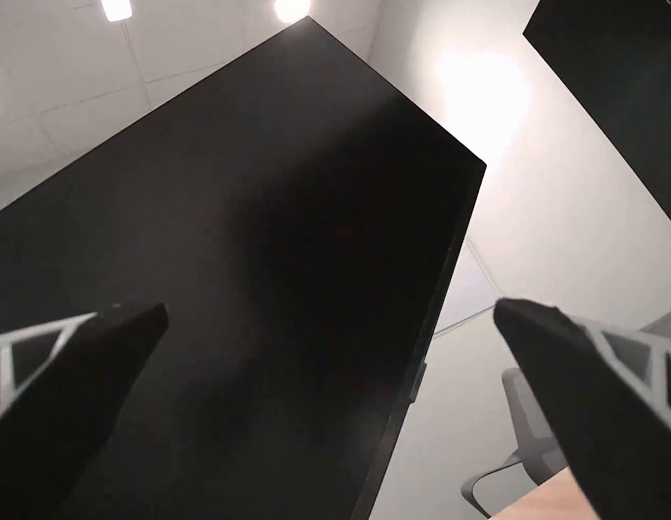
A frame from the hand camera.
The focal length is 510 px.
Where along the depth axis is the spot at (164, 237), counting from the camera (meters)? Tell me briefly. About 0.4 meters from the camera.
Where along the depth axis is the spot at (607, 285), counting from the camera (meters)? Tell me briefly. About 2.0 meters from the camera.
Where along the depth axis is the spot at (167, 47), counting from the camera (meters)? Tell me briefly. About 2.5 meters from the camera.
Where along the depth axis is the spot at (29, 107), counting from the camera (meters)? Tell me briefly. About 2.5 meters from the camera.
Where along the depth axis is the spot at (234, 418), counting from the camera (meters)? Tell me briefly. About 0.4 meters from the camera.
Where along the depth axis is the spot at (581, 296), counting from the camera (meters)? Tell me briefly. About 2.2 meters from the camera.
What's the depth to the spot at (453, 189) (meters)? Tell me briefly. It's about 0.7 meters away.
